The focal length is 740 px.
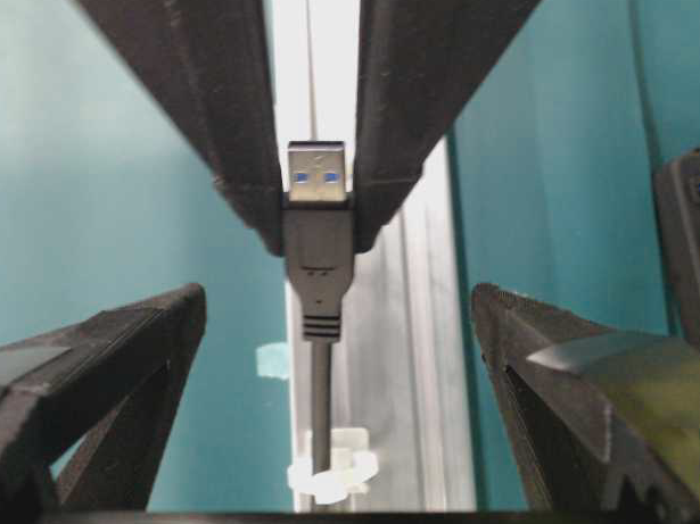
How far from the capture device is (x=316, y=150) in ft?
0.466

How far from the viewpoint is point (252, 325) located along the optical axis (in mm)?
279

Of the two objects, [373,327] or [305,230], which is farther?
[373,327]

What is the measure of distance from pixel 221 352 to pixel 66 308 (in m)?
0.061

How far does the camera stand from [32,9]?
0.301 m

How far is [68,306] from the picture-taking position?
27.7cm

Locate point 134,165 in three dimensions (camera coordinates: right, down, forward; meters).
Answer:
(-0.084, -0.038, 0.290)

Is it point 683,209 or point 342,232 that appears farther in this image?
point 683,209

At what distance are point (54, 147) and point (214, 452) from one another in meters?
0.134

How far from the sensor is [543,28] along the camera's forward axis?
1.014 feet

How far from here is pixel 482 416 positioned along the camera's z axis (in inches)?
10.86

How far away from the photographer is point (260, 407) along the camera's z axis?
10.73 inches

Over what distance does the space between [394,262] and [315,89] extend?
79 mm

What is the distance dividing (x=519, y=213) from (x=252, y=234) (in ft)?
0.345

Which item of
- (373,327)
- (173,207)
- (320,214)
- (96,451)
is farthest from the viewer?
(173,207)

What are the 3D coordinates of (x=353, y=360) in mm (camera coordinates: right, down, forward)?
(1, 34, 253)

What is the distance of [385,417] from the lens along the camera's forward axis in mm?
248

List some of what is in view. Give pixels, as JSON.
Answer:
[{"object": "ring", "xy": [330, 475]}]
